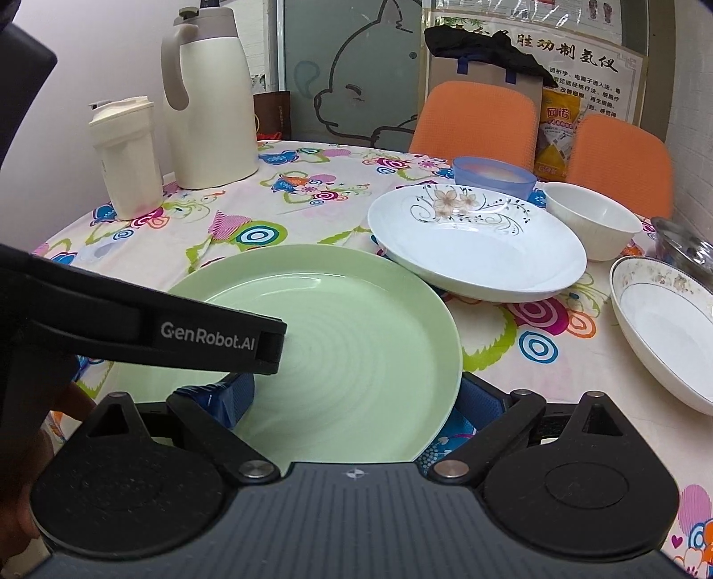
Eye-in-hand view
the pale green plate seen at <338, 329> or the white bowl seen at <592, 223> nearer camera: the pale green plate
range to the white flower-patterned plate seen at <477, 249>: 27.5 centimeters
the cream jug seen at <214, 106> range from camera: 34.9 centimeters
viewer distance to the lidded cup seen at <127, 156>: 29.5 centimeters
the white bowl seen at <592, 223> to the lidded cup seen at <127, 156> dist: 48.4 centimeters
